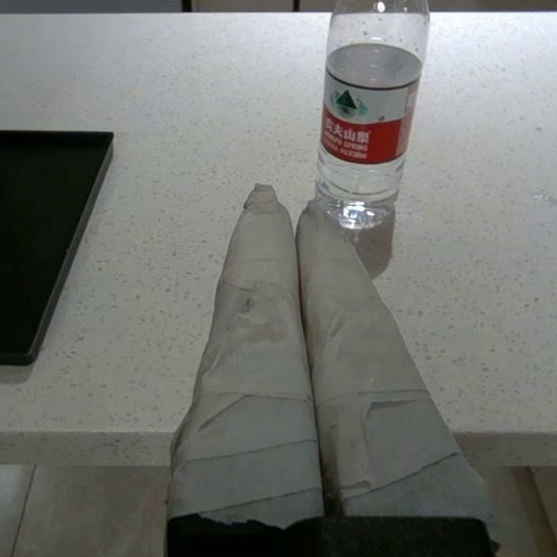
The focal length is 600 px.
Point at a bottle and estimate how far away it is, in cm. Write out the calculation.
Location: (376, 46)
Opposite edges: (326, 73), (417, 84)
Size in pixels = sqrt((417 - 326)**2 + (84 - 73)**2) = 92 px
Real size ~ 5.8 cm
Depth = focal length * real size / size in pixels = 600 * 5.8 / 92 = 37.8 cm
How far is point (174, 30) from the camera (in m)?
0.706
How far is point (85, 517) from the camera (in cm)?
110.1
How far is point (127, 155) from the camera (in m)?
0.520
